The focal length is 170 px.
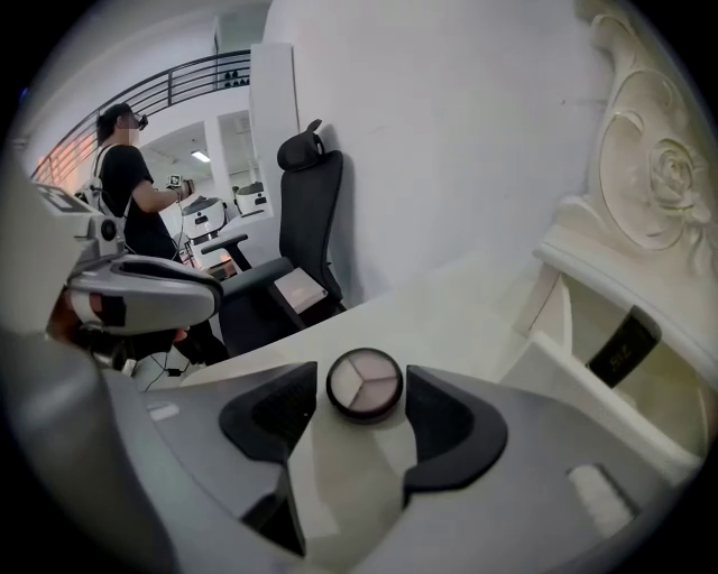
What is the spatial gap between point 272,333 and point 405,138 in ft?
2.386

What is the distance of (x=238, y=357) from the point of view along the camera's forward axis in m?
0.134

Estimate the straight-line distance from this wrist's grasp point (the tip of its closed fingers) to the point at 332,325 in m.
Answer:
0.064

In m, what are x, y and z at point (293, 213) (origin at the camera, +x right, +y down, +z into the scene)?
(-0.326, -0.325, 0.727)

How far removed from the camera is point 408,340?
0.142m

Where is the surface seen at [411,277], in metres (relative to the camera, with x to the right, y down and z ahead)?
(0.133, -0.015, 0.455)

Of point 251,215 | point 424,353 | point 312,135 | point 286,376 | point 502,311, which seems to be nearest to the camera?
point 286,376

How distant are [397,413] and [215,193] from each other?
3.306 metres

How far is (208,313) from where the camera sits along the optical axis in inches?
3.60

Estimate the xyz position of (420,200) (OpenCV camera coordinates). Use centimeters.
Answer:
(12.4, -18.0, 33.6)

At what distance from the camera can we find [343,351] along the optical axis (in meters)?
0.138

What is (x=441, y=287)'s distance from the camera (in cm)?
20.3

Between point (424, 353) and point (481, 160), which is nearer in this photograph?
point (424, 353)

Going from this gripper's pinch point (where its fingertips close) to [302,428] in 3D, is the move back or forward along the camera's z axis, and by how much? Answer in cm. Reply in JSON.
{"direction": "back", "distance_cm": 3.6}

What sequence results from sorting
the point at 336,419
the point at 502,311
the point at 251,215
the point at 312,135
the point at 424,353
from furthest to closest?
the point at 251,215
the point at 312,135
the point at 502,311
the point at 424,353
the point at 336,419

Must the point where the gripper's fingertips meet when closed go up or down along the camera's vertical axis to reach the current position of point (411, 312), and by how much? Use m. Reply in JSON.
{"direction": "up", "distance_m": 0.022}

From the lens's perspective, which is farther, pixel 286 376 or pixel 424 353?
pixel 424 353

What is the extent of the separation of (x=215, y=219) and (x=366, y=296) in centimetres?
222.8

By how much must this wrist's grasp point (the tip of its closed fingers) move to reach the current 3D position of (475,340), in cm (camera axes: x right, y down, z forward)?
(10.7, -0.1, 2.5)

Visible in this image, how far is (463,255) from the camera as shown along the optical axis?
290 millimetres

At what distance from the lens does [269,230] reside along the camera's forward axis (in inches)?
36.91

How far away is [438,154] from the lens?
254mm

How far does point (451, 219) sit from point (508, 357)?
261mm

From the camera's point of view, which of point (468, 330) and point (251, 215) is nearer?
point (468, 330)

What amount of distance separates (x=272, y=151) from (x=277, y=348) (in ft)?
3.654

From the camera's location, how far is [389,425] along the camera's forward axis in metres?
0.087
